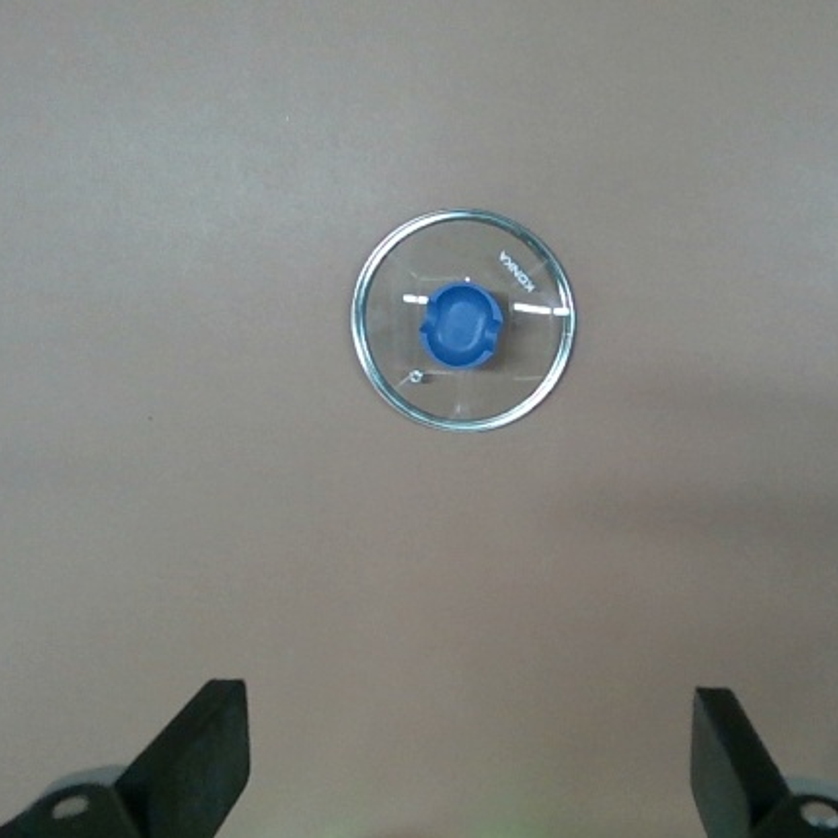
Query: I need to point straight at the lid seen at (462, 304). How much left/right, how much up/down?
Result: left: 29 millimeters, up: 127 millimeters
Query: What advance is still needed to bring the fingertips level with the lid seen at (462, 304)?
Result: about 371 millimeters
